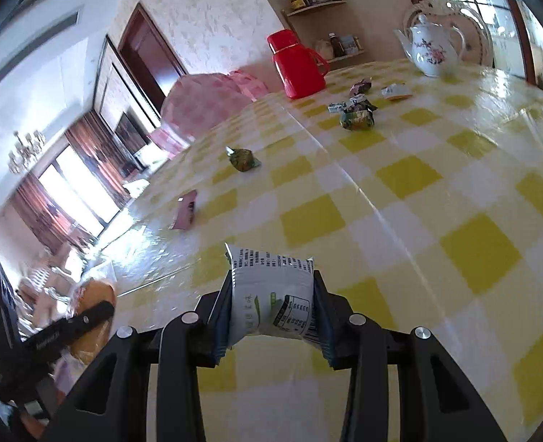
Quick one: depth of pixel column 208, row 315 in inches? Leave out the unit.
3.0

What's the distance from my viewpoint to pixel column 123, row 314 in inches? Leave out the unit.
9.4

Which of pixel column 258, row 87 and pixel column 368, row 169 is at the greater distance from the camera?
pixel column 258, row 87

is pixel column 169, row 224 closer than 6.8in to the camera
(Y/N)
N

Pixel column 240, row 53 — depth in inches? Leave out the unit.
44.9

